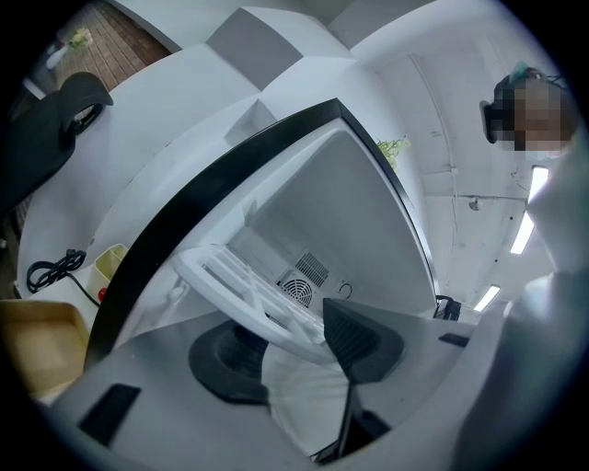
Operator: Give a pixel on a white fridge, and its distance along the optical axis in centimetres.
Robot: [183, 230], 5.8 centimeters
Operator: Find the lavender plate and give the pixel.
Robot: Can't see any lavender plate.
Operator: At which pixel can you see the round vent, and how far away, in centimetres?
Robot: [297, 289], 28.5 centimeters
